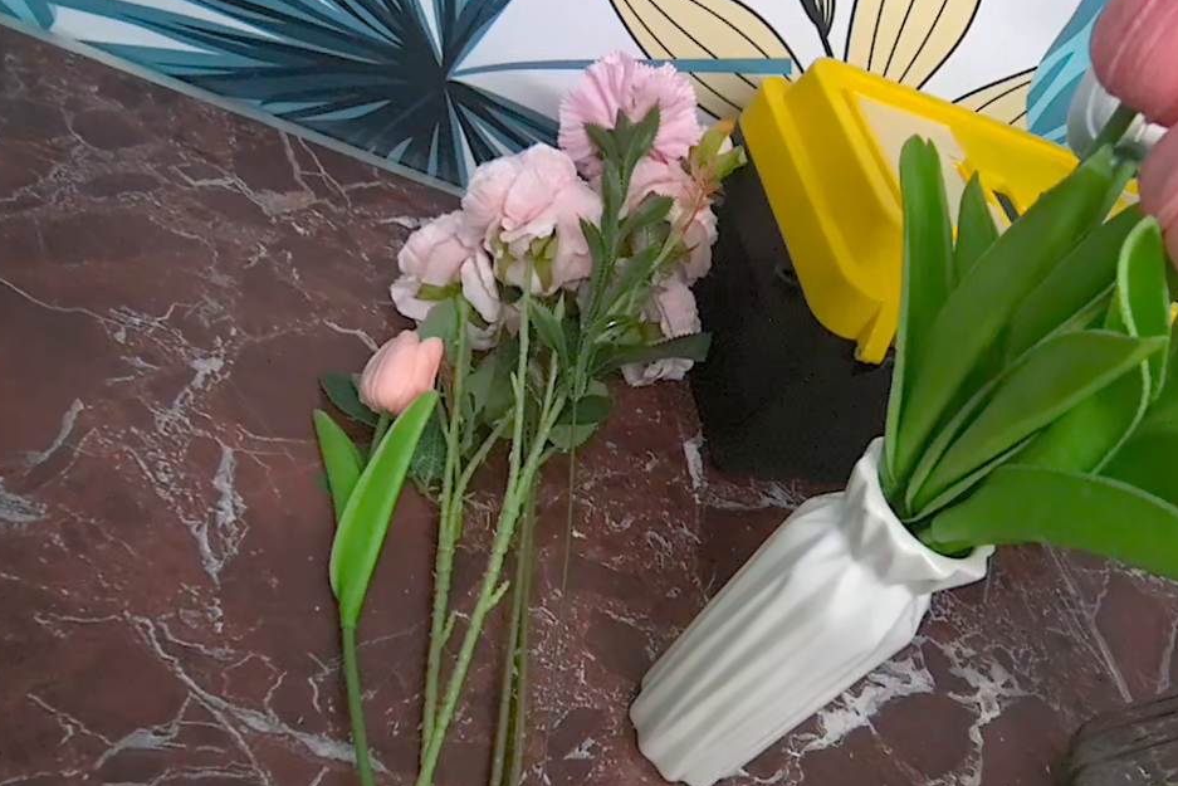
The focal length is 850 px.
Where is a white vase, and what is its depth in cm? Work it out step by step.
Position in the image: (822, 605)
Endpoints: (744, 567), (849, 687)
Apparent size = √((849 - 744)² + (687 - 567)²) = 159 px
True size ≈ 5.7 cm
Depth = focal length × true size / apparent size = 850 × 5.7 / 159 = 30.5 cm
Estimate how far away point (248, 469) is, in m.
0.399
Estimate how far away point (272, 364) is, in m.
0.437
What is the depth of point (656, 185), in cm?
46.5
